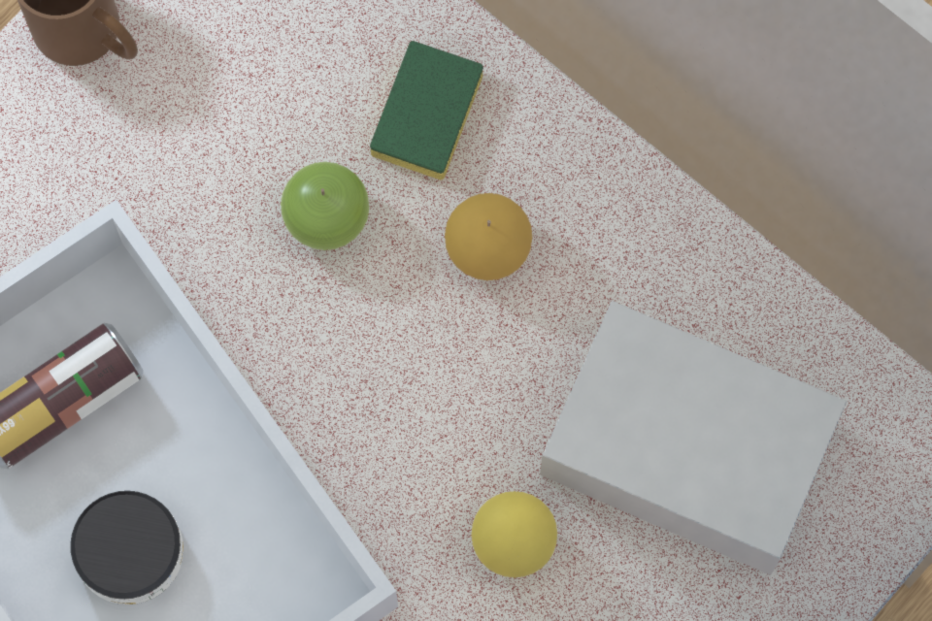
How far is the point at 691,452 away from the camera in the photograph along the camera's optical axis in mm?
2246

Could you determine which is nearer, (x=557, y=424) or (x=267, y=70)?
(x=557, y=424)

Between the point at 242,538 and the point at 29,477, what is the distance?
175mm

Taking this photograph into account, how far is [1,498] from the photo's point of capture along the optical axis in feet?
7.573

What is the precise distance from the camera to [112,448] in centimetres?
231.9

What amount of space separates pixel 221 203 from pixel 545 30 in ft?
1.098

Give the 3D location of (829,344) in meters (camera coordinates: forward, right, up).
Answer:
(2.344, 0.290, -0.028)

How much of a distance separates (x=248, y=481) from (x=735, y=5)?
21.29 inches

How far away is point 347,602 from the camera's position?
2.287m

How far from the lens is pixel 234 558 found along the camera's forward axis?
229.6 cm

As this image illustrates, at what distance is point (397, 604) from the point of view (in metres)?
2.275

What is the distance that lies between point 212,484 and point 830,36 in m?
0.617

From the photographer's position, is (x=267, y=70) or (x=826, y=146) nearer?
(x=826, y=146)

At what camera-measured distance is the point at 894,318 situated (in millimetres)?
2453

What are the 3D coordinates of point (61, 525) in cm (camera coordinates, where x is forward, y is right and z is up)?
(230.3, -31.7, -16.9)

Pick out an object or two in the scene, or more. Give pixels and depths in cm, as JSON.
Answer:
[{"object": "mug", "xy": [77, 30], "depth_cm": 233.1}, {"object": "sponge", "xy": [426, 110], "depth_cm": 237.0}]

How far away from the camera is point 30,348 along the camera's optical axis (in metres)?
2.340
